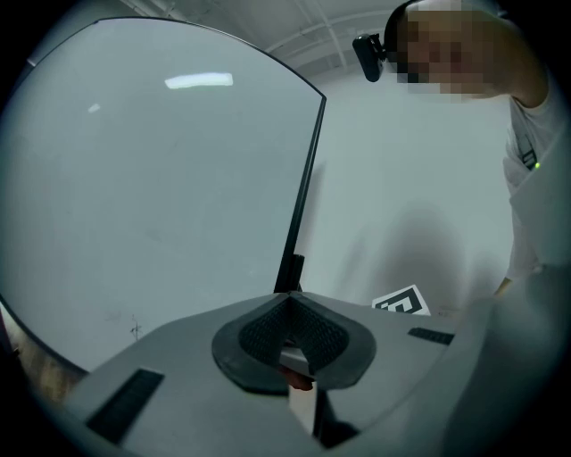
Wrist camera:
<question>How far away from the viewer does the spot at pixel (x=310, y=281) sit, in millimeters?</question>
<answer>410 millimeters</answer>
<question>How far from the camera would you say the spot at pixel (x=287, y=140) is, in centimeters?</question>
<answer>25.8 centimeters</answer>
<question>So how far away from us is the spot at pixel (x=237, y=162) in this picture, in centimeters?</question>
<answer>20.0 centimeters</answer>
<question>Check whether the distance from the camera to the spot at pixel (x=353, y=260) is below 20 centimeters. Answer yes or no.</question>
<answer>no</answer>
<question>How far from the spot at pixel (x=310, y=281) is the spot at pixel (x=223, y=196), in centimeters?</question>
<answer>35.7 centimeters</answer>
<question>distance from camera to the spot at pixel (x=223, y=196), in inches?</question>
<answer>7.3 inches</answer>
